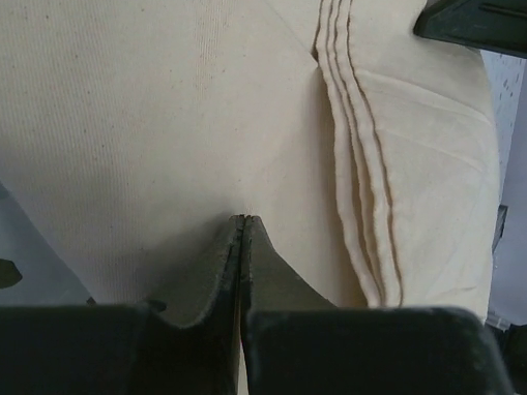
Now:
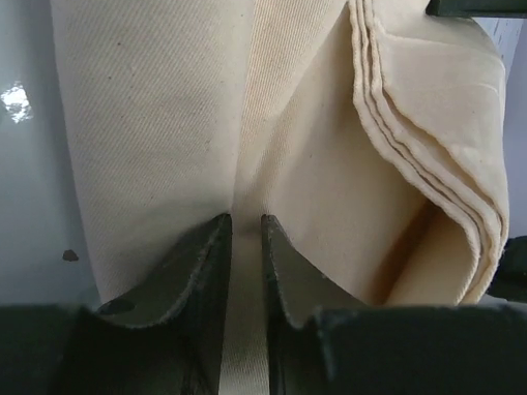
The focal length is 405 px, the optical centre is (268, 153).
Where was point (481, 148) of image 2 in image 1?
hidden
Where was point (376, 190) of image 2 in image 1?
hidden
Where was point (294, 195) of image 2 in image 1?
hidden
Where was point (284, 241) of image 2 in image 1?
on the gripper
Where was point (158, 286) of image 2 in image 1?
on the gripper
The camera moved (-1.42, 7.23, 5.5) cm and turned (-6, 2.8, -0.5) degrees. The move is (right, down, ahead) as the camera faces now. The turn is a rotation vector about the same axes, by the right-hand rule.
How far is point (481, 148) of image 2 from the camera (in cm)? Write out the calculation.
In image 1: hidden, so can't triangulate
Depth by eye ≈ 17.0 cm
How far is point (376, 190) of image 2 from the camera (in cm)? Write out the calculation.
In image 1: hidden, so can't triangulate
Depth by eye ≈ 18.8 cm
